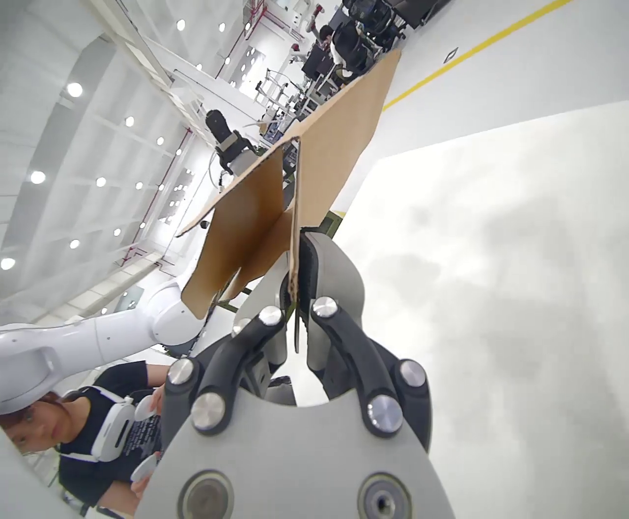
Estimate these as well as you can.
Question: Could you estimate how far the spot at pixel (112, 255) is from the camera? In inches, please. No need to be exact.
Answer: 227in from the camera.

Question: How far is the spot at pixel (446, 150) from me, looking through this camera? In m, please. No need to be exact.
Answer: It's 0.40m away.

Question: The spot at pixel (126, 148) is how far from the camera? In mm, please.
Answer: About 4796mm.

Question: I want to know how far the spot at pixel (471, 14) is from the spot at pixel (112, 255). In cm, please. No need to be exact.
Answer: About 764cm, straight-line.

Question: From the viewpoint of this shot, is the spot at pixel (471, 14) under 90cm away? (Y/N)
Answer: N

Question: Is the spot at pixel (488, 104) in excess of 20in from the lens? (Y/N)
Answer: Y

